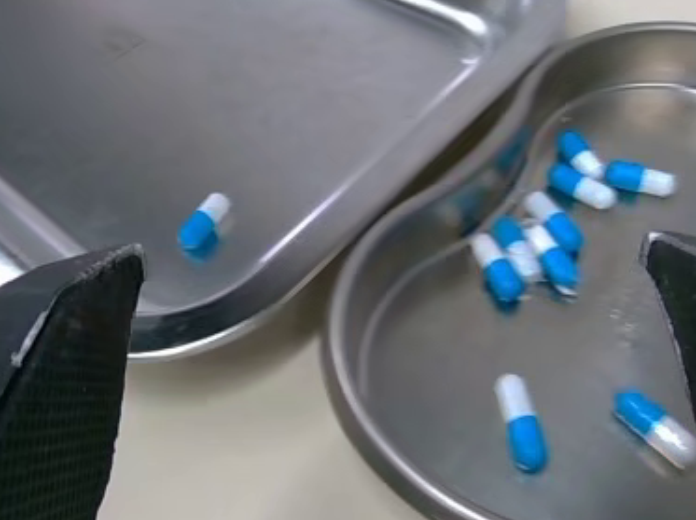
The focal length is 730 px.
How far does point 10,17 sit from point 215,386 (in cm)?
21.7

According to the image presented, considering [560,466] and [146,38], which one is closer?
[560,466]

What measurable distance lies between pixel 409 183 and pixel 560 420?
7.3 cm

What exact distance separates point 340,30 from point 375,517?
0.187m

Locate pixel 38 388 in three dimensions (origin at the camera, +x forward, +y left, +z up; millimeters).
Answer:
(68, 29, -12)

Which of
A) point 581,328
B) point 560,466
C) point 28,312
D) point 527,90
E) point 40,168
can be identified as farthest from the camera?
point 40,168

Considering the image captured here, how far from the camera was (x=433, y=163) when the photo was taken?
8.21 inches

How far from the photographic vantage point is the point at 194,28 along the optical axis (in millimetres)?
290

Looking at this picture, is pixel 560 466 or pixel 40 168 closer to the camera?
pixel 560 466

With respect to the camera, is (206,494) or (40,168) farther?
(40,168)

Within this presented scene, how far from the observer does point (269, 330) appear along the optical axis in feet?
0.640

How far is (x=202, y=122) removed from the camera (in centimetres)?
25.4

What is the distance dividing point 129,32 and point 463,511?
23.3cm

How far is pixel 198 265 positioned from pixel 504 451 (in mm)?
99

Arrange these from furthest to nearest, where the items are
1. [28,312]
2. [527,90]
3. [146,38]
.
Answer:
[146,38]
[527,90]
[28,312]

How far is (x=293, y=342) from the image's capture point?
0.631 feet

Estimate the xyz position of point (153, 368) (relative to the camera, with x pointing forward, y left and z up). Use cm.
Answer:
(19.0, 5.1, -2.8)

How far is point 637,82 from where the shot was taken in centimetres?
23.3

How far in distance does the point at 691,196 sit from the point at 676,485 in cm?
9.1

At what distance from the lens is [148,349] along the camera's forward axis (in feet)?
0.562

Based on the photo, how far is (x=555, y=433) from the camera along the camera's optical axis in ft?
0.564

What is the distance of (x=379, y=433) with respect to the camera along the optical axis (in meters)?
0.156

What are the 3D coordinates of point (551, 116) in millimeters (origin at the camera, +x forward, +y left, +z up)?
(228, -63, 45)
